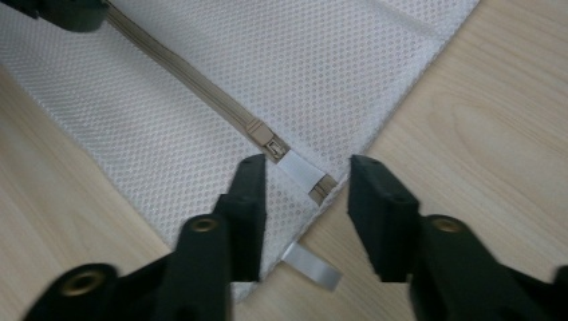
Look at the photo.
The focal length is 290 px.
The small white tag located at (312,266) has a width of 11 millimeters.
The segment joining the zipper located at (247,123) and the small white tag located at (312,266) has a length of 89 millimeters.
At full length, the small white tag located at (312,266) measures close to 30 millimeters.
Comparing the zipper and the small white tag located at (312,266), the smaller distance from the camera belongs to the small white tag.
